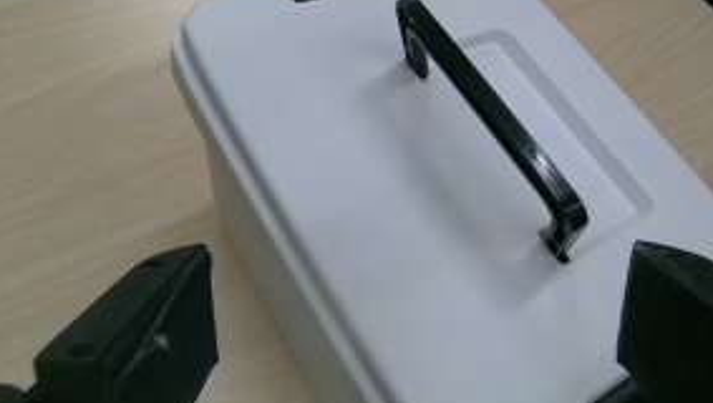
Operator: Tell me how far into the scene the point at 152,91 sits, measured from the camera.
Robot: Close to 0.373 m.
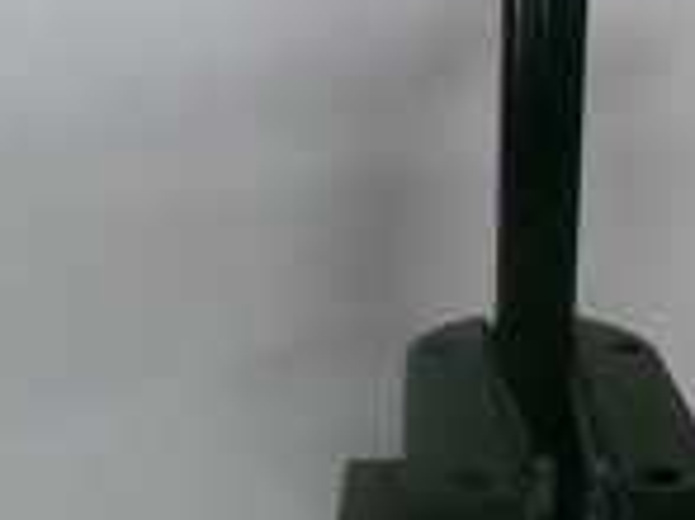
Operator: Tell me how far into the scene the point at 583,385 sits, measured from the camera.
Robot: Close to 0.095 m.
